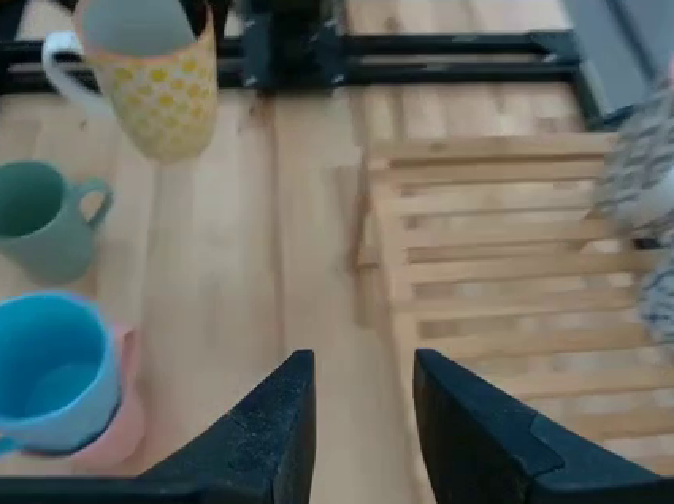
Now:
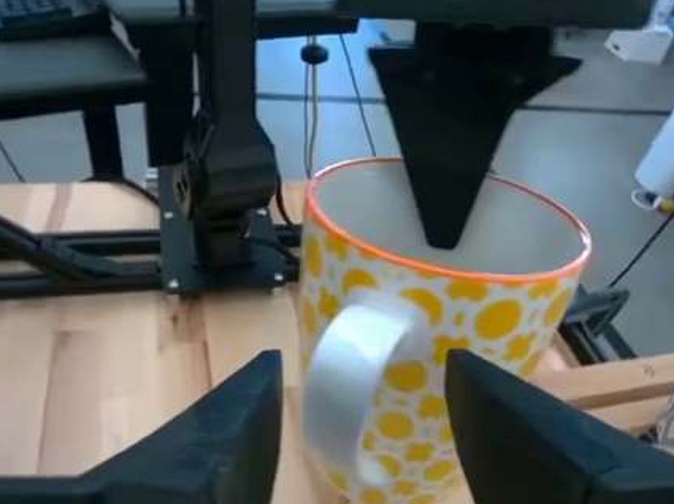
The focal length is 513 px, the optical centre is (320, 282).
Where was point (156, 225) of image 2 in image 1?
[239, 32]
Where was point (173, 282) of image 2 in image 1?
[251, 79]
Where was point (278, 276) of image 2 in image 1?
[339, 77]
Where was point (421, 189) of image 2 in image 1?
moved
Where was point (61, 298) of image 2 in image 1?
hidden
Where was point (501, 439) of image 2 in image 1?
on the gripper
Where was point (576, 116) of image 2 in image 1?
out of view
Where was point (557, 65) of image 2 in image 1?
moved
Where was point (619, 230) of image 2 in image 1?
out of view
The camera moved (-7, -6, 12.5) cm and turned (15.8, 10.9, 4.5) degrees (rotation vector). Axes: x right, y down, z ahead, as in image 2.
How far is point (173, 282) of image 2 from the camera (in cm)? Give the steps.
Match in image 1: (251, 79)
Lens distortion: small
With the camera's turn undone = (251, 79) rotated by (-15.8, -10.9, -4.5) degrees = (145, 234)
Parallax in y = 234 - 282 = -48 px
Pixels from centre = 234 - 282 = -48 px
Depth = (focal length * move down - pixels from centre * move ahead) / parallax = (513 * (-6) - (-48) * 12.5) / (-48) = (-3078 - (-600)) / (-48) = -2478 / (-48) = 51.6 cm
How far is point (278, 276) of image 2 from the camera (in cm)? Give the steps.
Match in image 1: (339, 77)
Lens distortion: small
With the camera's turn undone = (339, 77) rotated by (-15.8, -10.9, -4.5) degrees = (232, 230)
Parallax in x = 232 - 278 = -46 px
Pixels from centre = 232 - 320 = -88 px
Depth = (focal length * move right - pixels from centre * move ahead) / parallax = (513 * (-7) - (-88) * 12.5) / (-46) = (-3591 - (-1100)) / (-46) = -2491 / (-46) = 54.2 cm
